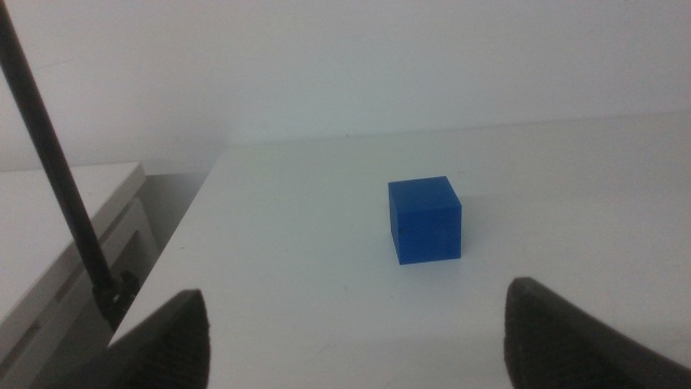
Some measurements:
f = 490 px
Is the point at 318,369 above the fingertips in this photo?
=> no
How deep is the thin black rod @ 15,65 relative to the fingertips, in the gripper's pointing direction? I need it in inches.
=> 11.9
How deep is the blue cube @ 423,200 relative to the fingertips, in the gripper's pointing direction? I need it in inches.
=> 10.0
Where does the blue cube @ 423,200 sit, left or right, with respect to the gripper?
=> right
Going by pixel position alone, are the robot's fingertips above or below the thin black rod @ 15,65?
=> below
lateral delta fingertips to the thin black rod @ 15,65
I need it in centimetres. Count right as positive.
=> -26.4
